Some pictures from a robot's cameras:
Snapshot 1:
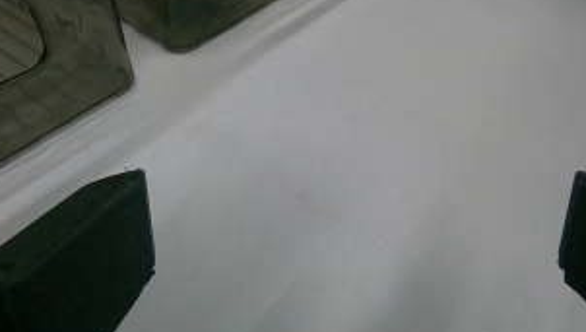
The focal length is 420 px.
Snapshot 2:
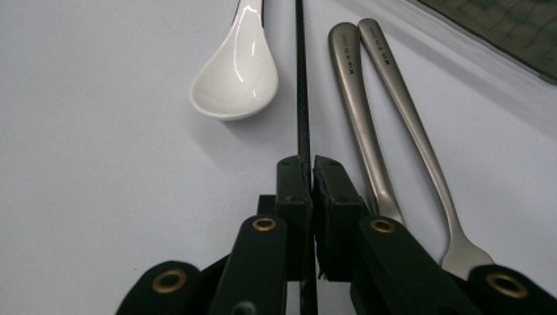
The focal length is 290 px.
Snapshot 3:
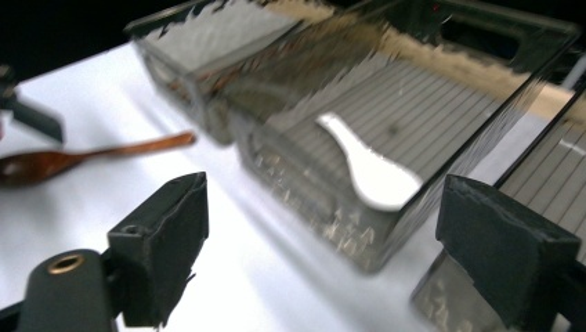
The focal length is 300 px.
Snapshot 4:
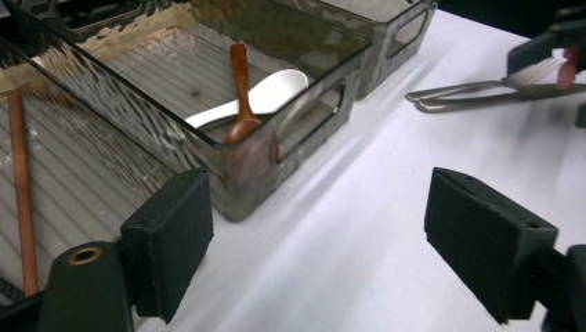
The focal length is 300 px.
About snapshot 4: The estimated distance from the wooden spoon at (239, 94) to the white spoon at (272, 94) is 2.9 cm.
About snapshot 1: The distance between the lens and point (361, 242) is 15.7 cm.
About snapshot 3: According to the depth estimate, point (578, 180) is 23.5 cm from the camera.
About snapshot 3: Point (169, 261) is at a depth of 6.8 cm.
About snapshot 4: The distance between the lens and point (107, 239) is 18.9 cm.
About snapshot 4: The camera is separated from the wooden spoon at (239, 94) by 26.4 cm.
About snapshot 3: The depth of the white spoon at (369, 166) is 24.1 cm.
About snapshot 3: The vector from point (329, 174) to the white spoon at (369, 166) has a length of 9.0 cm.
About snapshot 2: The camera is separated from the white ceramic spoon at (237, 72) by 14.8 cm.
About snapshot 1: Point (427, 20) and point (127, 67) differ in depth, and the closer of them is point (127, 67).
